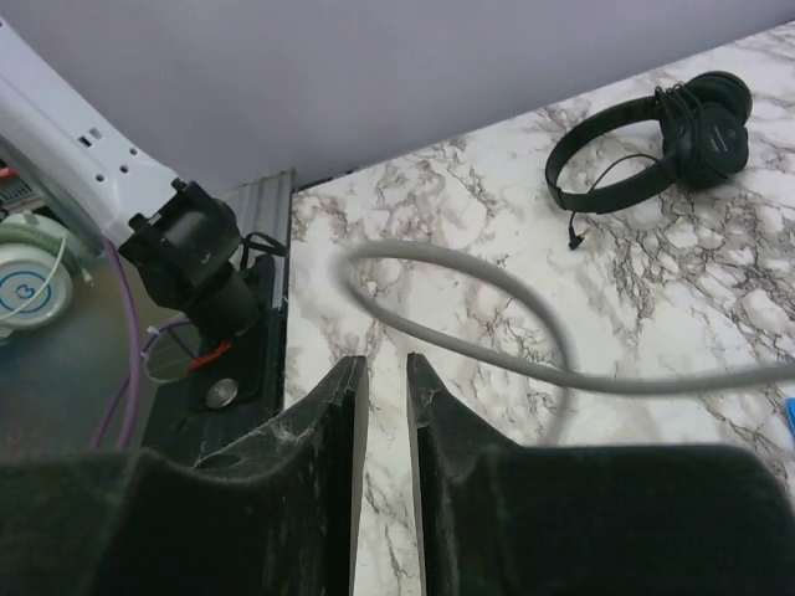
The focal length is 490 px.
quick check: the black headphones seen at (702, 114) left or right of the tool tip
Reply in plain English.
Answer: Confirmed: right.
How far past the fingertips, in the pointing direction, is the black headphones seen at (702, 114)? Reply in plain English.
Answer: About 0.299 m, forward only.
